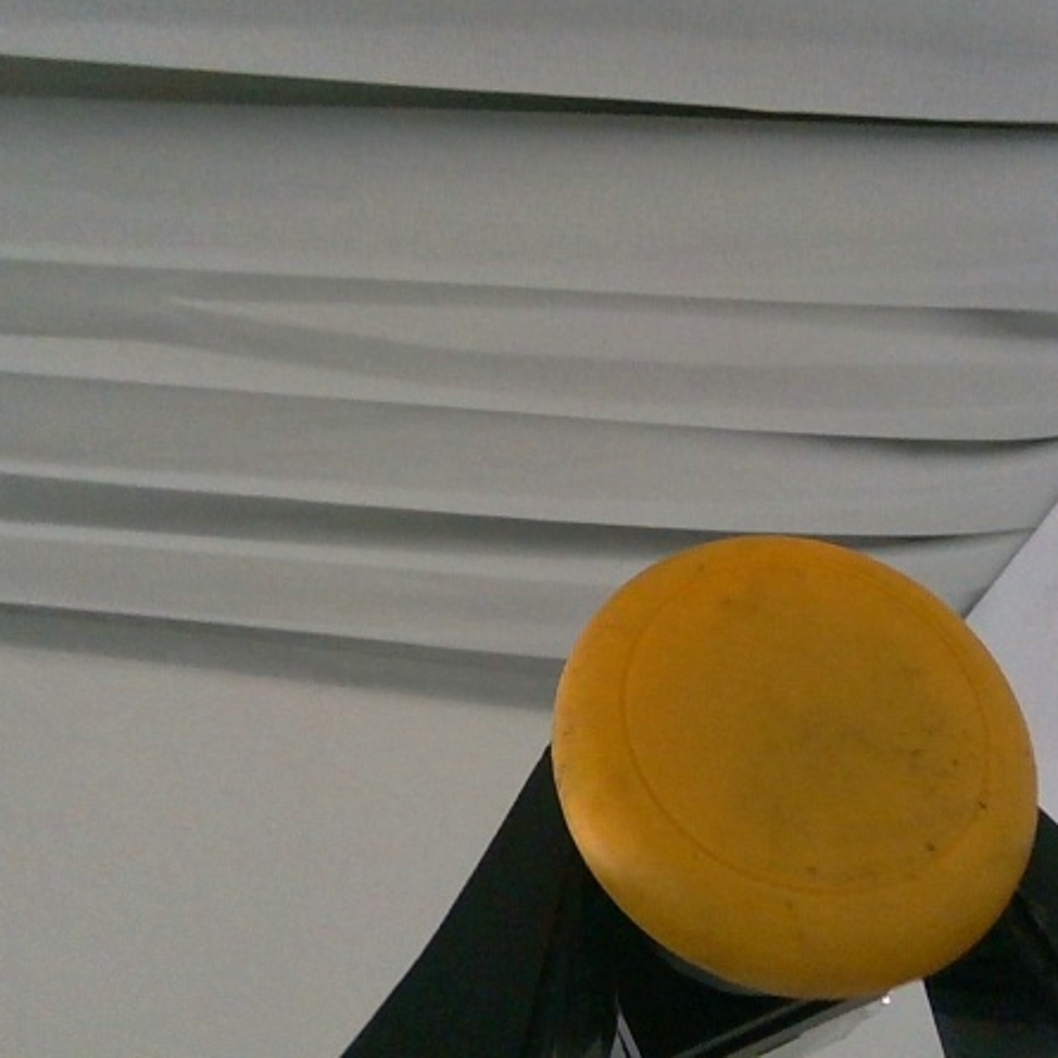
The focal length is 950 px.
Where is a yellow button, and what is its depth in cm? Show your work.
Location: (797, 778)
Endpoints: (555, 767), (1033, 767)
Apparent size = 1033 - 555 = 478 px
True size ≈ 3.5 cm
Distance = focal length · true size / apparent size = 950 · 3.5 / 478 = 7.0 cm
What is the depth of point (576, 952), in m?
0.07
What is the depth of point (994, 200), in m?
0.39
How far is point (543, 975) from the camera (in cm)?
6.2
